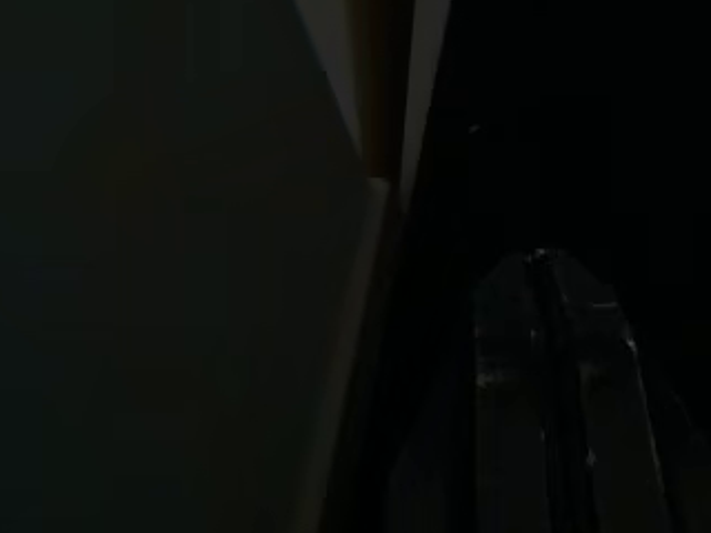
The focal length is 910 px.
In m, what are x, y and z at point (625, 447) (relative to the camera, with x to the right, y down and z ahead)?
(0.023, 0.015, 0.076)

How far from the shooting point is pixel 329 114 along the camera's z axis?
23.34 inches

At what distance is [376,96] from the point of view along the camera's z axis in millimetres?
653

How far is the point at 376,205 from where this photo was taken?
28.66 inches

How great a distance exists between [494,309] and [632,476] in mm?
24

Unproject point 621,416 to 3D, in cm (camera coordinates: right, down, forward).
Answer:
(2.3, 1.3, 7.9)

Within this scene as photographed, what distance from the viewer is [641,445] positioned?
0.251 ft

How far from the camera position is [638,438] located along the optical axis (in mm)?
77

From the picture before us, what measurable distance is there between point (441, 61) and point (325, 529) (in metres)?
0.400

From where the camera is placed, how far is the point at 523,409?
3.16 inches

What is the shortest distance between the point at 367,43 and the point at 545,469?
1.777ft

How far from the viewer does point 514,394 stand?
8.2 cm

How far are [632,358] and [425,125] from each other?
717mm

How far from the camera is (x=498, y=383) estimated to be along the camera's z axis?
0.272 feet

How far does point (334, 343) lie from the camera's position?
682mm

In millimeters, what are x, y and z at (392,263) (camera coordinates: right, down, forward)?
(31, -3, 755)
